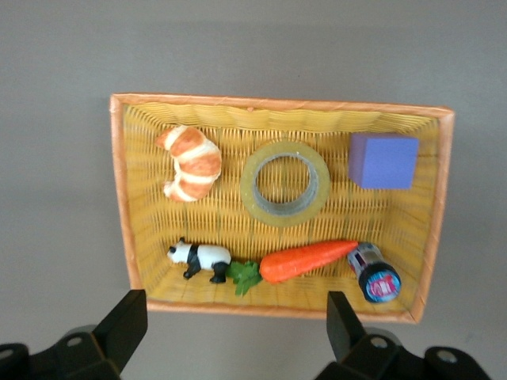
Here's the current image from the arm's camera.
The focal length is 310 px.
From the camera's view, which side of the croissant should I push, left or right, to slide it away from the tape?
a) right b) left
a) right
If the image were wrongly displayed as its mirror image, which way would one look from the croissant to find the tape, right or left?
a) left b) right
a) left
If the camera panned right, would the shallow yellow tray basket at x=400, y=221's distance from the centre of the view grow?
a) no b) yes
a) no
To look directly at the shallow yellow tray basket at x=400, y=221, should a person sharing the camera's viewpoint turn left or right?
a) right b) left
a) right
